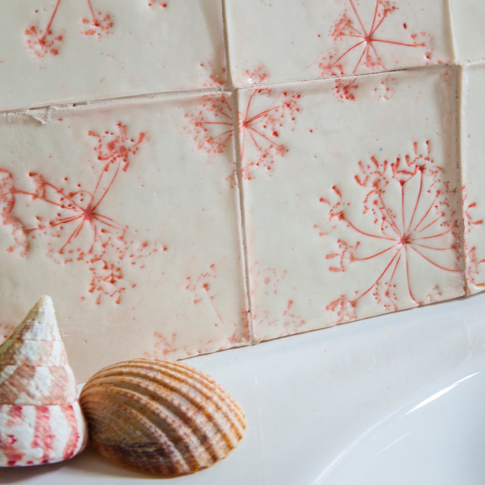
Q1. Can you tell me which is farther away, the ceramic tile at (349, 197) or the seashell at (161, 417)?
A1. The ceramic tile.

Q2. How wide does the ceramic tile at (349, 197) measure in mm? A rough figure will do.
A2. Approximately 92 millimeters.

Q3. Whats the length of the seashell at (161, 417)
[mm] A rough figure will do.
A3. Approximately 54 millimeters.

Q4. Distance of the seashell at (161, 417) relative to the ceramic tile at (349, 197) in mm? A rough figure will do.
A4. Approximately 127 millimeters.

